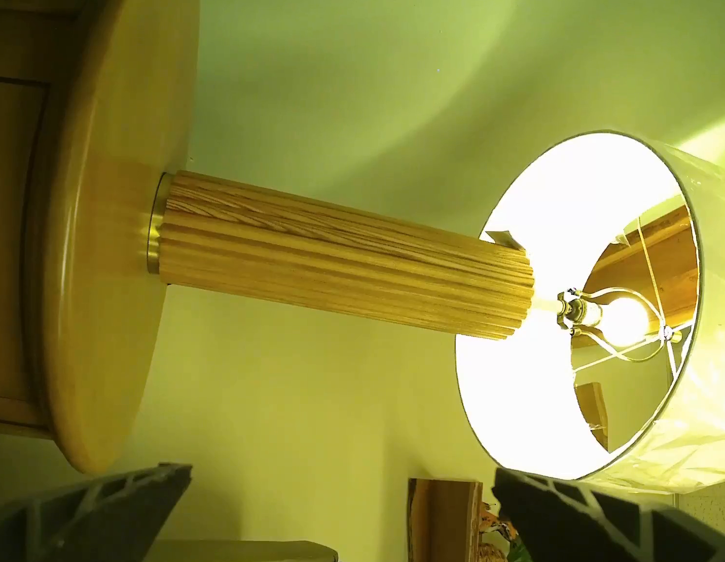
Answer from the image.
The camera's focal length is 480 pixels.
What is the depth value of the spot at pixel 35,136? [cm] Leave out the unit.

23.7

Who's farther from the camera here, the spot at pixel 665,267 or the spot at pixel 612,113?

spot at pixel 665,267

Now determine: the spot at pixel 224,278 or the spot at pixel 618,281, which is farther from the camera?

spot at pixel 618,281

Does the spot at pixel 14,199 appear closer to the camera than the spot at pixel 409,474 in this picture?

yes

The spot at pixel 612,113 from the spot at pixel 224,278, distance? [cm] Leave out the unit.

67.7

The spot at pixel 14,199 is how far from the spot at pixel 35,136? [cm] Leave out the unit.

3.5

